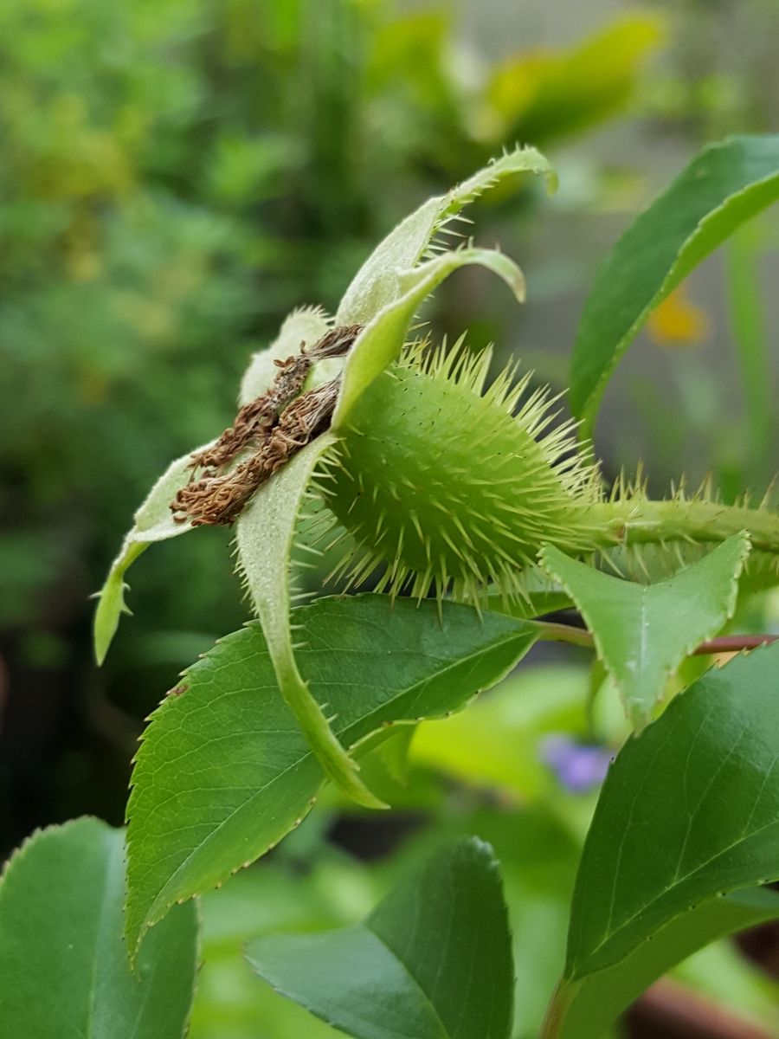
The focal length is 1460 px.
Query: Compared to 9 millimetres, is the yellow blurred flower at column 679, row 321 wider? Return a boolean.
Result: True
Query: From this photo, how wide is the thorny seed pod at column 455, row 479?
Result: Roughly 23 millimetres.
Query: I'm curious how long the dried brown flower remains at column 264, row 435 is.
Result: Roughly 24 millimetres.
